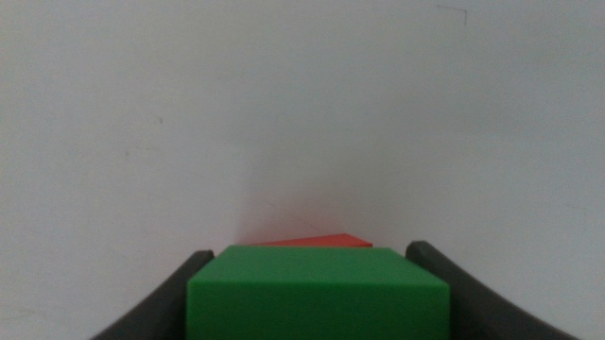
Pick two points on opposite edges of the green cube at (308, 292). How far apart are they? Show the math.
True size ≈ 5.3 cm
Opposite edges: (187, 292), (448, 292)
Size in the image = 448 - 187 = 261 px
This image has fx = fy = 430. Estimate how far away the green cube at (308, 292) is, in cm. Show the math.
Depth = focal length · true size / size in the image = 430 · 5.3 / 261 = 8.7 cm
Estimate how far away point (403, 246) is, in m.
0.188
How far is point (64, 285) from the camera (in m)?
0.180
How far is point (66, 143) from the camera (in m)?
0.184
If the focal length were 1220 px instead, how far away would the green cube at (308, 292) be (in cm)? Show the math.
Depth = focal length · true size / size in the image = 1220 · 5.3 / 261 = 24.8 cm
